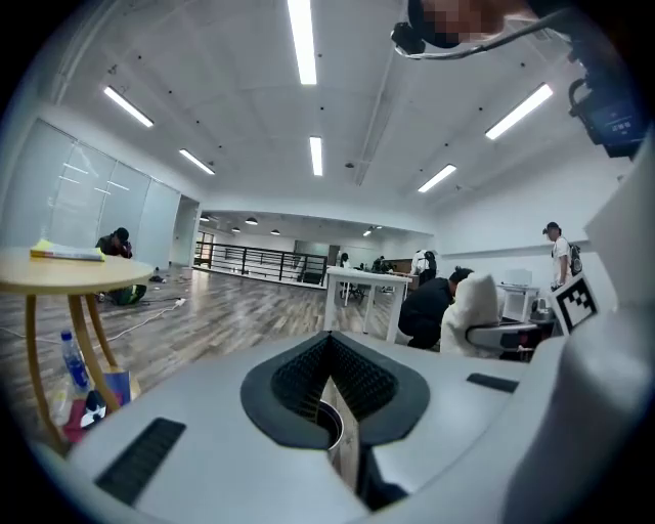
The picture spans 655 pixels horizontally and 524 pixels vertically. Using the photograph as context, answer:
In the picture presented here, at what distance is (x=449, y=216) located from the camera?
3903 mm

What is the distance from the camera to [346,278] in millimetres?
1049

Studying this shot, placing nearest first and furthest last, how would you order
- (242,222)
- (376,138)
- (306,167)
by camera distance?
(376,138) → (306,167) → (242,222)

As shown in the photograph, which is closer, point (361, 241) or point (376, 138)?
point (376, 138)

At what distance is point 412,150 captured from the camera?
276.3 cm

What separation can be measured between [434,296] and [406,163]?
347.5cm

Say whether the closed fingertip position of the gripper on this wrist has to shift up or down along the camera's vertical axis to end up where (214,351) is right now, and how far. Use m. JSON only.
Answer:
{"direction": "down", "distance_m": 0.673}

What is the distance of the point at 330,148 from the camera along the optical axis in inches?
131.45

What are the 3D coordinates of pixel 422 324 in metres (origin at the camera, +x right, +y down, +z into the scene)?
(0.862, 0.614, 1.223)

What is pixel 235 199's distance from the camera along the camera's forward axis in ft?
14.728

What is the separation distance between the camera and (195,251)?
4.519 metres

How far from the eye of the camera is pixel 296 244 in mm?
5295

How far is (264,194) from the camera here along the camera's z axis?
450.6 centimetres

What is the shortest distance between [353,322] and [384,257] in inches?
148.92

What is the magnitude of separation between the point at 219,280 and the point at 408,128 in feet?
17.783

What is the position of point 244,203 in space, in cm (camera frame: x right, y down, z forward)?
(-270.3, -177.4, 449.5)

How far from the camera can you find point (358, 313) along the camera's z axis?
2.531 m

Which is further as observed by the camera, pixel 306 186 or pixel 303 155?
pixel 306 186

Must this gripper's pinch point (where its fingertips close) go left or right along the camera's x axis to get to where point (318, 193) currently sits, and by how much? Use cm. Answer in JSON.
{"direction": "left", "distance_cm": 28.5}

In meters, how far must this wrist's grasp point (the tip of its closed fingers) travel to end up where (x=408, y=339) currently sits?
1.982

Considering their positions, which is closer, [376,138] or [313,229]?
[376,138]

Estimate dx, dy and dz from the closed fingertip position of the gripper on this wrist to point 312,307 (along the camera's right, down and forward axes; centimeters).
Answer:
(-27.1, 80.9, 249.4)

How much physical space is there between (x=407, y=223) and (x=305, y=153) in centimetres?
366.6

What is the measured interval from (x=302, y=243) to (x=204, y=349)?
4.545m

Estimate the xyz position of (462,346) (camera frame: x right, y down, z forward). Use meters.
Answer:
(0.206, 0.136, 0.174)

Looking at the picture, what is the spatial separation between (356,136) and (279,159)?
227.5 cm

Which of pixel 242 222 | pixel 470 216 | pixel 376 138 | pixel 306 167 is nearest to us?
pixel 376 138
